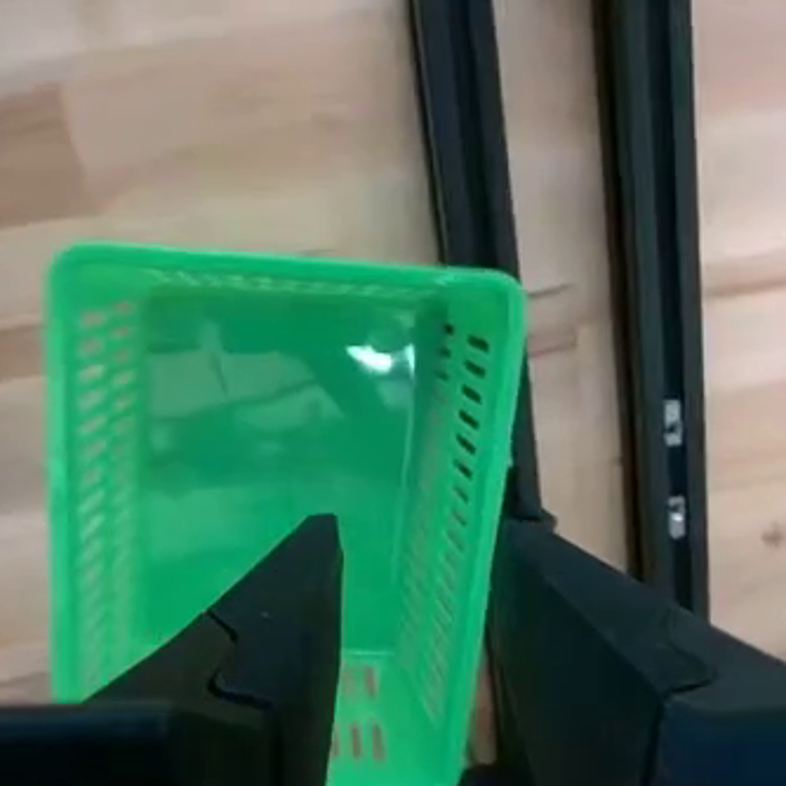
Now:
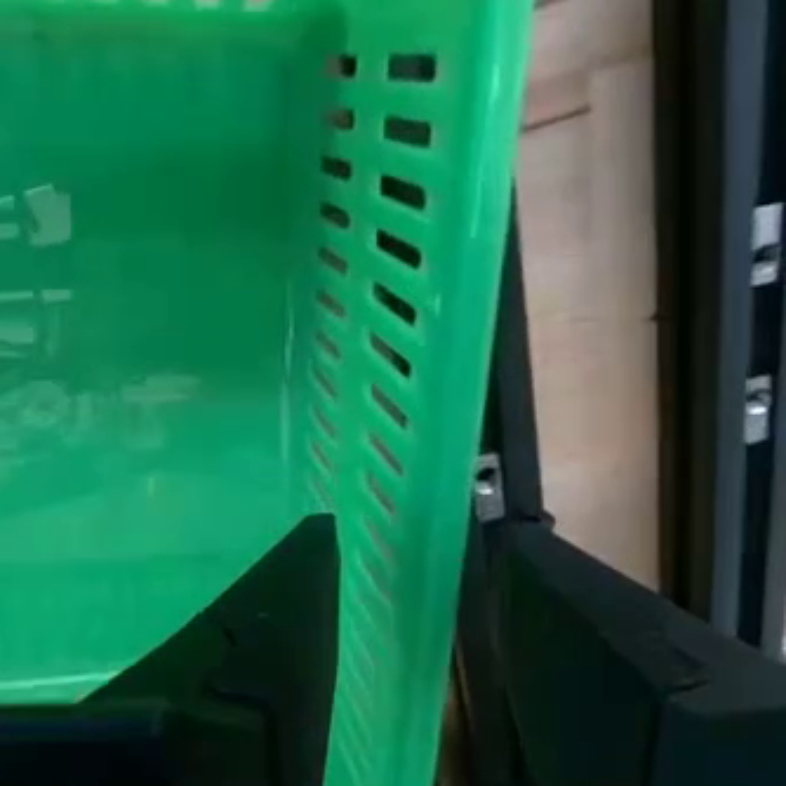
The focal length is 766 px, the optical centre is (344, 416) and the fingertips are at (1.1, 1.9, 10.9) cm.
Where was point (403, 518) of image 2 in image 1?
[466, 553]
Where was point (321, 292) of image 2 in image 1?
[428, 436]
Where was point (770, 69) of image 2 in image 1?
[668, 330]
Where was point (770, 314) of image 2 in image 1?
[679, 461]
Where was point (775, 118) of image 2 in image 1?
[672, 355]
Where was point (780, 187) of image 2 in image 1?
[678, 390]
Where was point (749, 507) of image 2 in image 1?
[676, 580]
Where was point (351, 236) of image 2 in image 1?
[446, 410]
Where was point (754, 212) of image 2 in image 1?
[664, 403]
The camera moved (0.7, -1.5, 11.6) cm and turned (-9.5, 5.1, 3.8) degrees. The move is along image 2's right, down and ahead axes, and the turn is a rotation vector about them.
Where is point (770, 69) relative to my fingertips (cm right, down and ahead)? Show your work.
In image 1: (668, 330)
Lens distortion: small
Without the rotation = (668, 330) rotated by (9.5, -5.1, -3.8) degrees = (589, 183)
Parallax in x = 589 - 770 = -181 px
Pixels from centre = 589 - 344 = 245 px
Depth = (focal length × move right - pixels from centre × move ahead) / parallax = (766 × 0.7 - 245 × 11.6) / (-181) = (536.2 - 2842) / (-181) = -2305.8 / (-181) = 12.7 cm
Right of the camera = (x - centre x) × depth / focal length = (770 - 344) × 12.7 / 766 = 7.1 cm
Down from the camera = (y - centre y) × depth / focal length = (69 - 416) × 12.7 / 766 = -5.8 cm
Offset = (right, down, depth) - fingertips = (7.1, -5.8, 12.7) - (1.1, 1.9, 10.9) = (6.0, -7.7, 1.8) cm
Would closing now pinch that exact spot? no
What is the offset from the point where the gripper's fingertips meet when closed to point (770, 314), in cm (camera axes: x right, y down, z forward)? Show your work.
In image 1: (679, 461)
Lens distortion: small
Without the rotation = (679, 461) rotated by (9.5, -5.1, -3.8) degrees = (600, 315)
Parallax in x = 600 - 770 = -170 px
Pixels from centre = 600 - 344 = 256 px
Depth = (focal length × move right - pixels from centre × move ahead) / parallax = (766 × 0.7 - 256 × 11.6) / (-170) = (536.2 - 2969.6) / (-170) = -2433.4 / (-170) = 14.3 cm
Right of the camera = (x - centre x) × depth / focal length = (770 - 344) × 14.3 / 766 = 8.0 cm
Down from the camera = (y - centre y) × depth / focal length = (314 - 416) × 14.3 / 766 = -1.9 cm
Offset = (right, down, depth) - fingertips = (8.0, -1.9, 14.3) - (1.1, 1.9, 10.9) = (6.9, -3.8, 3.4) cm
Would closing now pinch that exact spot? no
